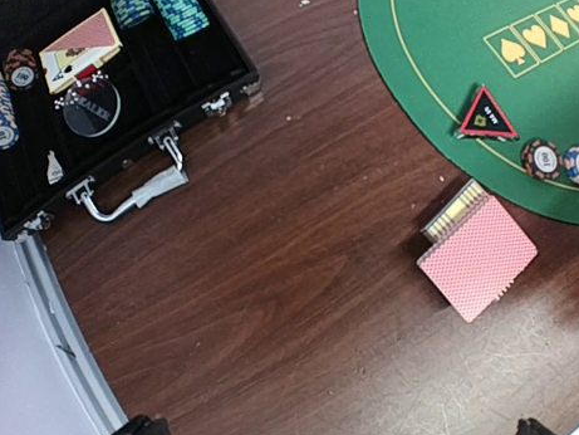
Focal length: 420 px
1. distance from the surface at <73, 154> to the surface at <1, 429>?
The distance is about 0.263 m.
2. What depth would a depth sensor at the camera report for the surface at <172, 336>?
It's about 0.359 m away.
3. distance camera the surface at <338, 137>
Its depth is about 0.383 m.
